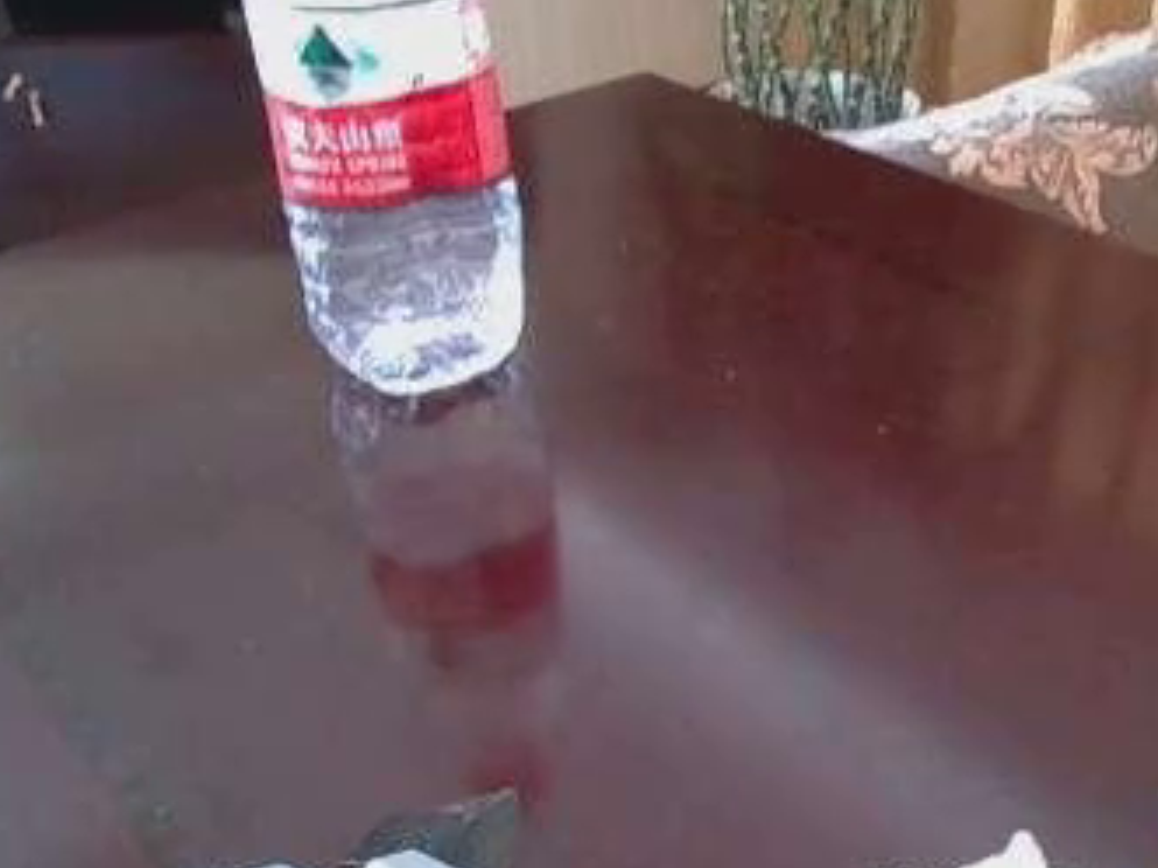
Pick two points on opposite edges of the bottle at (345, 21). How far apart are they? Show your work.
True size ≈ 6.2 cm
Edge pixels: (253, 36), (481, 0)
Size in pixels = sqrt((481 - 253)^2 + (36 - 0)^2) = 231 px
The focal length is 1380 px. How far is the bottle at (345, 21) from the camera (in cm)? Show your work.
Depth = focal length * true size / size in pixels = 1380 * 6.2 / 231 = 37.0 cm
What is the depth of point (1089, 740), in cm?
30.3
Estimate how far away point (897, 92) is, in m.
2.04
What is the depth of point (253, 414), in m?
0.42
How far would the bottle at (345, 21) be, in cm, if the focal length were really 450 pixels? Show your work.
Depth = focal length * true size / size in pixels = 450 * 6.2 / 231 = 12.1 cm
